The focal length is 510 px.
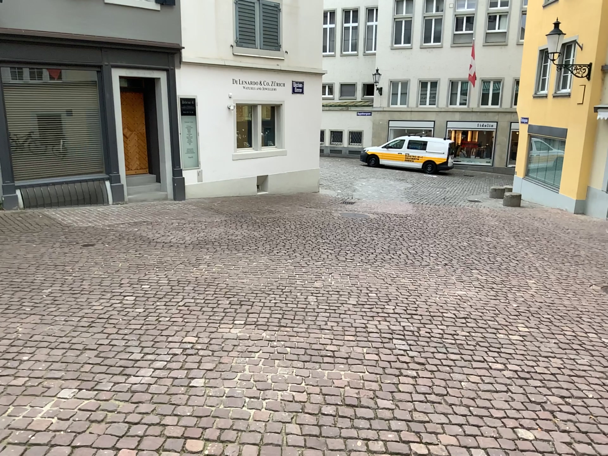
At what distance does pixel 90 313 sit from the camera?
4.56m

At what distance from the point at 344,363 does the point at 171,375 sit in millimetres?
1200

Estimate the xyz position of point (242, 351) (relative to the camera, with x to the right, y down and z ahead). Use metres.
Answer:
(-0.42, 0.91, 3.71)

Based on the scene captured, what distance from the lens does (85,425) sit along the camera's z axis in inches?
104

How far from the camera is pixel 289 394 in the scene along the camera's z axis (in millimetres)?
3104

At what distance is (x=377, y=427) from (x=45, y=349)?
2.42 metres

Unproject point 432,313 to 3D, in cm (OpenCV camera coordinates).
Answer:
(131, 84, 497)

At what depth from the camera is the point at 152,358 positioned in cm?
353

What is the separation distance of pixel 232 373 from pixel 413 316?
85.2 inches

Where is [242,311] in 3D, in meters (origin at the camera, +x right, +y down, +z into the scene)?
(-0.54, 0.78, 4.78)

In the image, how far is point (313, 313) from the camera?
190 inches

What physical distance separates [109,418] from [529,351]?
3205 millimetres

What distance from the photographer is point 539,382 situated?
353 centimetres

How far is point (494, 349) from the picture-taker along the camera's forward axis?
4.11m

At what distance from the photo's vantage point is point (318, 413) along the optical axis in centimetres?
290

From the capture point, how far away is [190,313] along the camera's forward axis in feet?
15.2

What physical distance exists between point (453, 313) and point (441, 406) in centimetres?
202
